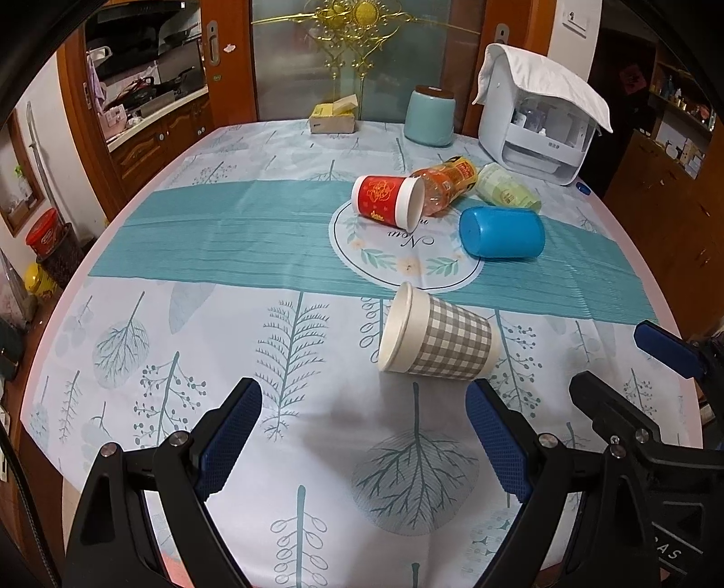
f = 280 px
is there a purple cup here Nope.
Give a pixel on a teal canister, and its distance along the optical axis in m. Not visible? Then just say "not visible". x=429, y=116, 0.47 m
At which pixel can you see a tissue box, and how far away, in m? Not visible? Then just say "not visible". x=334, y=116, 0.51 m
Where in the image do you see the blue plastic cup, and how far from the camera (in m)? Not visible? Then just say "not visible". x=502, y=232, 0.28 m
